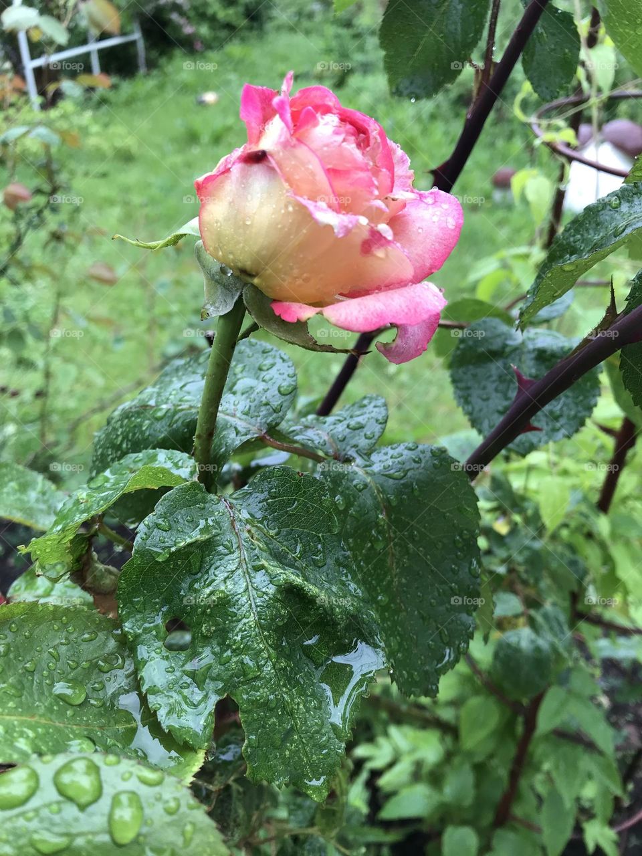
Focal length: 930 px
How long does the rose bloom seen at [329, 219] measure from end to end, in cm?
6.0 centimetres
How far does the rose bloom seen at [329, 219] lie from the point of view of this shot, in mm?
183 millimetres
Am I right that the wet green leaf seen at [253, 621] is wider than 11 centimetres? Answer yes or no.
no
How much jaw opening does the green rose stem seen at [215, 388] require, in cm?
0.4 centimetres
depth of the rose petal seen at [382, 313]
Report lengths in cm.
18.7 centimetres
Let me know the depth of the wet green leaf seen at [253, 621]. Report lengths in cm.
19.6 centimetres
